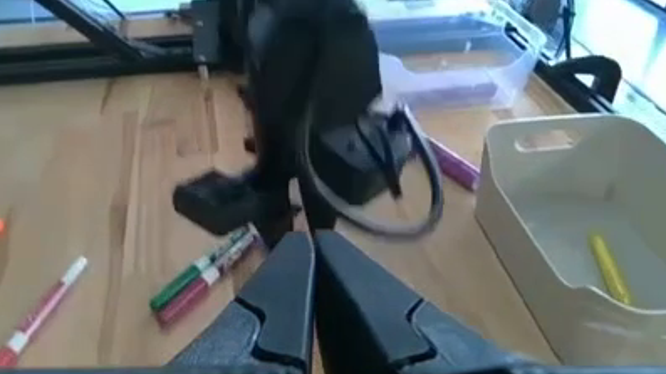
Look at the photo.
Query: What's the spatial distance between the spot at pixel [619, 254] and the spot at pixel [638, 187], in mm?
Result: 60mm
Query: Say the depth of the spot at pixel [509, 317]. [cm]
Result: 42.1cm
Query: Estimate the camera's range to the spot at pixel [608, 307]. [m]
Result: 0.340m
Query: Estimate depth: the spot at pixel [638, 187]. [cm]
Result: 48.6cm
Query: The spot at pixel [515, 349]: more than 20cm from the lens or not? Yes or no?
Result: yes
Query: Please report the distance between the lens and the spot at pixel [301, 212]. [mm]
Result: 389mm
